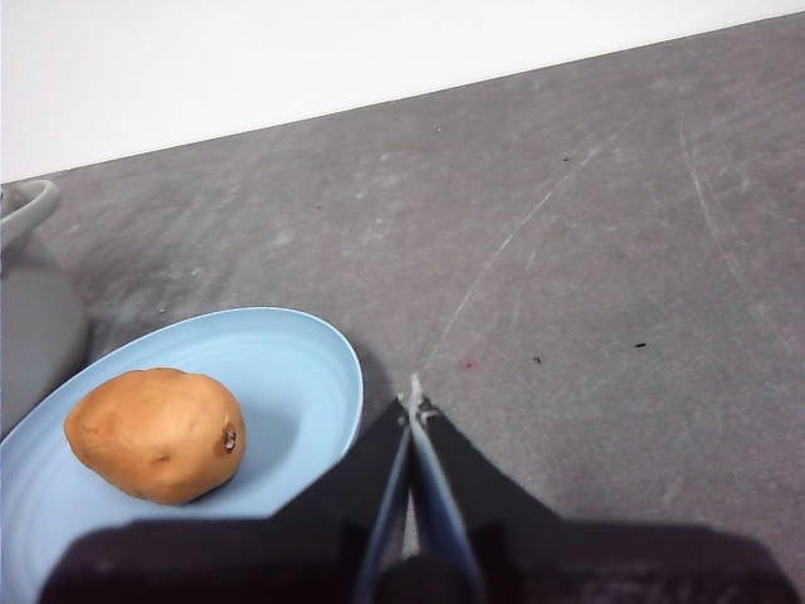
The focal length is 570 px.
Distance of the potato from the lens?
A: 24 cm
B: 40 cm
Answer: A: 24 cm
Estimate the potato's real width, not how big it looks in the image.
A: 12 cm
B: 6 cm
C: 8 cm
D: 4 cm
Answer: B: 6 cm
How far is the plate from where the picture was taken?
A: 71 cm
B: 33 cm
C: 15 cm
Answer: B: 33 cm
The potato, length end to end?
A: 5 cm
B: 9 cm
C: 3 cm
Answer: B: 9 cm
